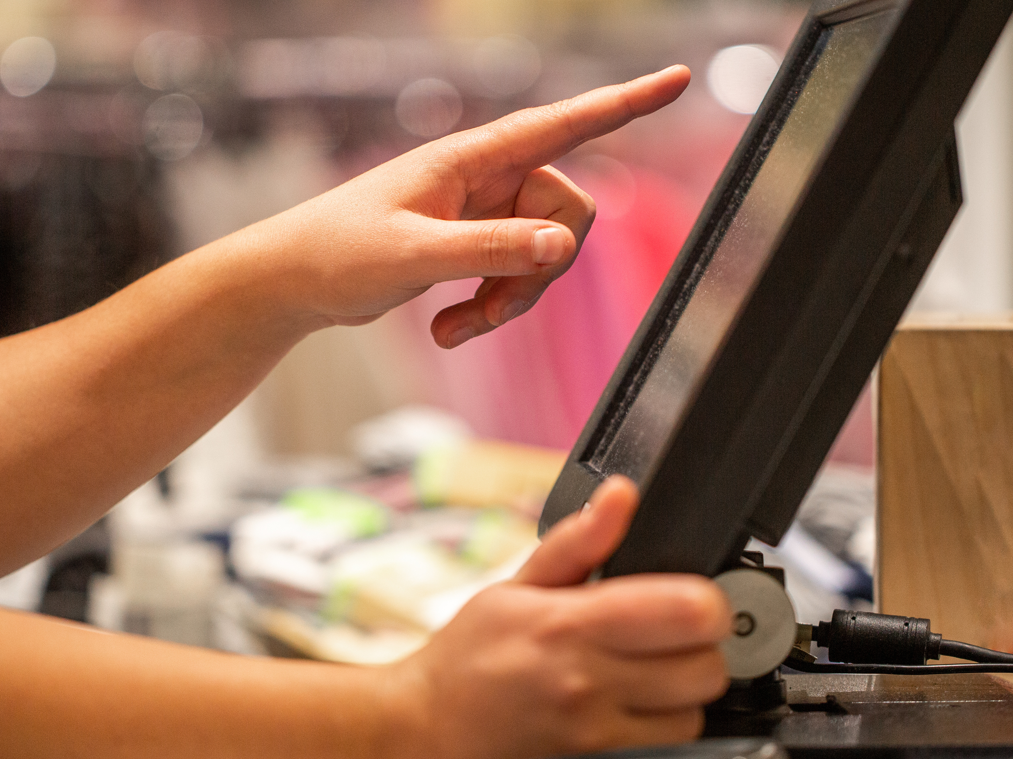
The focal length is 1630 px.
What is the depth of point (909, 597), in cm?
83.7
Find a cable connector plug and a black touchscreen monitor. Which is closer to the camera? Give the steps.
Cable connector plug: at (877, 639), depth: about 72.6 cm
Black touchscreen monitor: at (798, 258), depth: about 58.4 cm
Depths: 58.4 < 72.6
Closer to the camera: black touchscreen monitor
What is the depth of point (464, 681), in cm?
57.7
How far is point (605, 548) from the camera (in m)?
0.579
